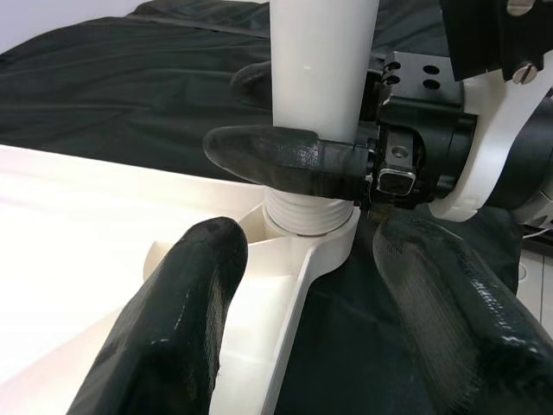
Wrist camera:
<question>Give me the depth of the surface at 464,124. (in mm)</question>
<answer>121 mm.</answer>
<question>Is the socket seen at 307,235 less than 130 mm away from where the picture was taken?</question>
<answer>No.</answer>
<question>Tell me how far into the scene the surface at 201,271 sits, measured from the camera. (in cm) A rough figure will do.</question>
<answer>7 cm.</answer>
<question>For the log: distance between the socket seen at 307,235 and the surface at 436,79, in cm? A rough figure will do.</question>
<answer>10 cm.</answer>
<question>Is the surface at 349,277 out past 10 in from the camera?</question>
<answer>No.</answer>
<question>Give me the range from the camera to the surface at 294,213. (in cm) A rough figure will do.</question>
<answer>18 cm.</answer>
